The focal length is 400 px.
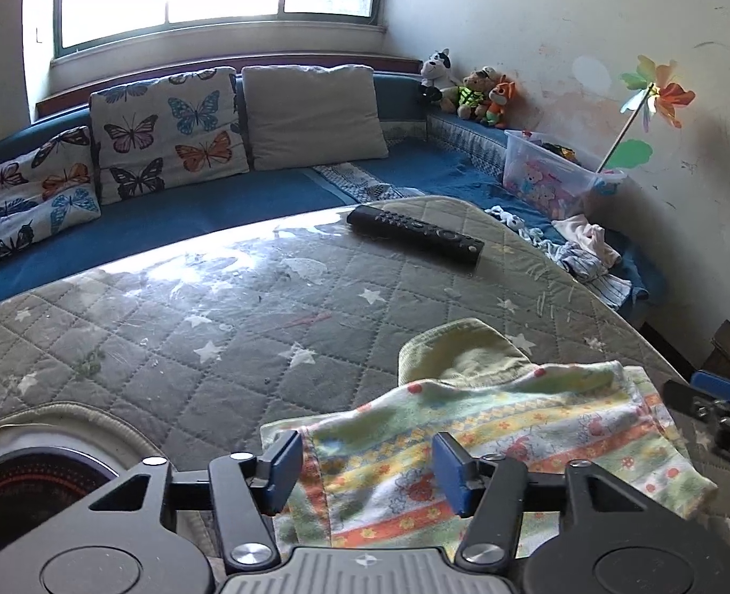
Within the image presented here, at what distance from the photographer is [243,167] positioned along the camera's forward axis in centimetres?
150.6

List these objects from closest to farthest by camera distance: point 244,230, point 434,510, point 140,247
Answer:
point 434,510, point 244,230, point 140,247

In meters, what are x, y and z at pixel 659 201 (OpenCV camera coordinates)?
(1.068, -0.390, 1.131)

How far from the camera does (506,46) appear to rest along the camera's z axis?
5.038 ft

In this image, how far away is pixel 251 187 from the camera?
1410 millimetres

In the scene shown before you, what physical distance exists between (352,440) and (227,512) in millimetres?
164

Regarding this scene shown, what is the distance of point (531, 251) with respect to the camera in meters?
0.484

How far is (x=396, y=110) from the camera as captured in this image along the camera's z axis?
1802mm

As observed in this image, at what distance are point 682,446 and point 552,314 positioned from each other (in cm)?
19.0

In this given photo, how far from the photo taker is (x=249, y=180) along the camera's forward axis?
146.2 centimetres

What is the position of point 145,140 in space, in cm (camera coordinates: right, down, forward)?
(-83.1, -62.6, 127.4)

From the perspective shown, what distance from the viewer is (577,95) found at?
132.2cm

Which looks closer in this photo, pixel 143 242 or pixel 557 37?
pixel 143 242

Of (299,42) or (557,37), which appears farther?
(299,42)

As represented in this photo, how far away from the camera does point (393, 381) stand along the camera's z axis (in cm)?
29.2

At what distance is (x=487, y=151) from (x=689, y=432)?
60.73 inches

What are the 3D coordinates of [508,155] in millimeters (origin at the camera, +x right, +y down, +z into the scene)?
(551, -566, 1414)

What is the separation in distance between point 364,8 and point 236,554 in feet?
9.750

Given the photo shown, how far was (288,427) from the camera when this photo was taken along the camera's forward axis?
0.251 meters

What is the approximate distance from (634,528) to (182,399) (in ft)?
0.915

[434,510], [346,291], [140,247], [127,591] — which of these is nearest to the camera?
[127,591]

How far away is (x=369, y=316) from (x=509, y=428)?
0.163 meters

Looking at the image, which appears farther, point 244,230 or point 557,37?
point 557,37
